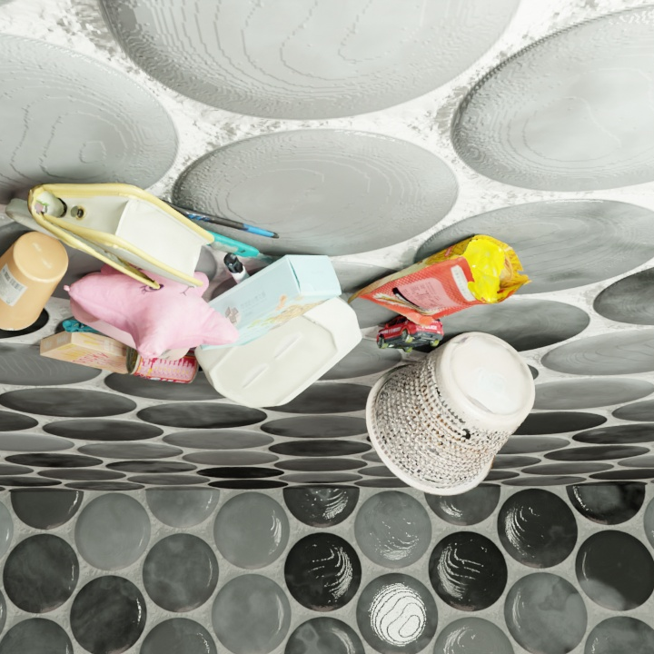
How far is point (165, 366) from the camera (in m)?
1.188
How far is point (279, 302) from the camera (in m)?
0.938
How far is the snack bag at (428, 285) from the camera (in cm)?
97.4
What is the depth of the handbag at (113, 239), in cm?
80.4
